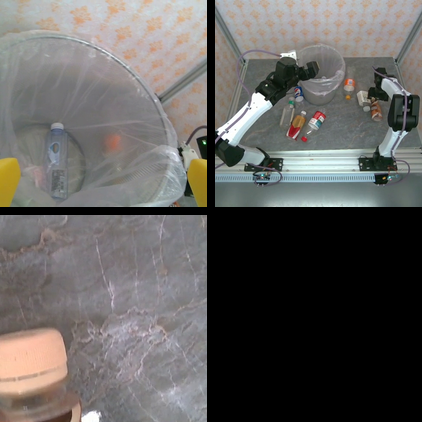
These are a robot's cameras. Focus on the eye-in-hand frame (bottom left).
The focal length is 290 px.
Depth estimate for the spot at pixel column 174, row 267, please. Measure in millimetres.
around 139 millimetres

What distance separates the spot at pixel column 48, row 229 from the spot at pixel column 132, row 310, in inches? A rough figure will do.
around 2 inches

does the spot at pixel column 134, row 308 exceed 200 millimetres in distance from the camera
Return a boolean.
false

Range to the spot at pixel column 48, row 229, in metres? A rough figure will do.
around 0.12 metres

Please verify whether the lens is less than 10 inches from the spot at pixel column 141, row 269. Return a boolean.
true

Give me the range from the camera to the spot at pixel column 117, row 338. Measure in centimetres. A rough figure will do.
around 14 centimetres

